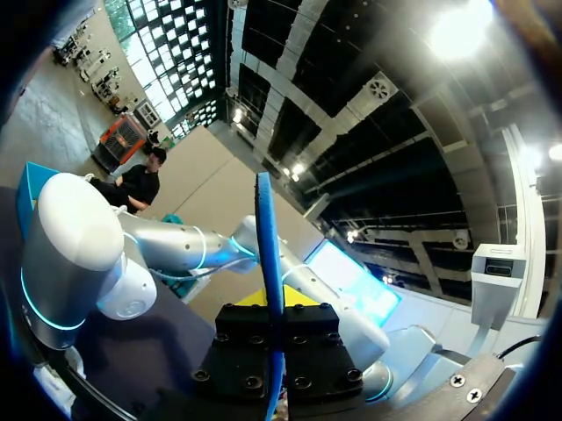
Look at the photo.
**Question:** distance camera pixel [147, 109]
(in cm) Reply in plain English.
**Answer:** Pixel [147, 109] sits 229 cm from the camera.

**Question:** distance camera pixel [394, 225]
(in cm) Reply in plain English.
**Answer:** Pixel [394, 225] sits 556 cm from the camera.

**Question:** distance camera pixel [190, 87]
(in cm) Reply in plain English.
**Answer:** Pixel [190, 87] sits 527 cm from the camera.

**Question:** distance camera pixel [140, 171]
(in cm) Reply in plain English.
**Answer:** Pixel [140, 171] sits 154 cm from the camera.

**Question:** distance camera pixel [258, 132]
(in cm) Reply in plain English.
**Answer:** Pixel [258, 132] sits 731 cm from the camera.

**Question:** distance camera pixel [357, 252]
(in cm) Reply in plain English.
**Answer:** Pixel [357, 252] sits 850 cm from the camera.

